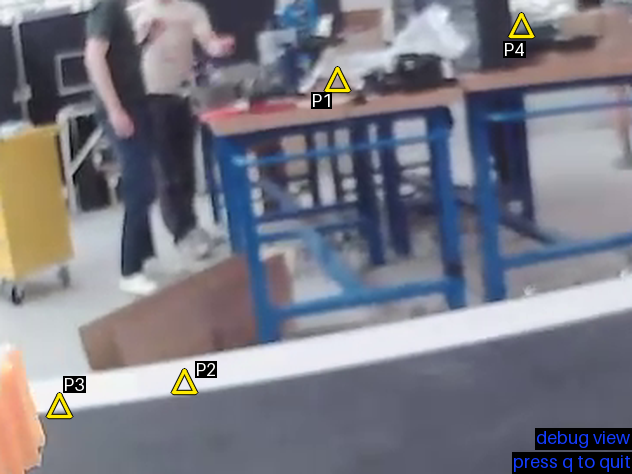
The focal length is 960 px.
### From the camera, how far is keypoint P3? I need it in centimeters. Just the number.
97.9

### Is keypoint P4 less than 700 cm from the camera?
yes

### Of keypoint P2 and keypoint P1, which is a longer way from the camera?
keypoint P1

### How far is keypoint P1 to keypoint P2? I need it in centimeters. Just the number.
199.6

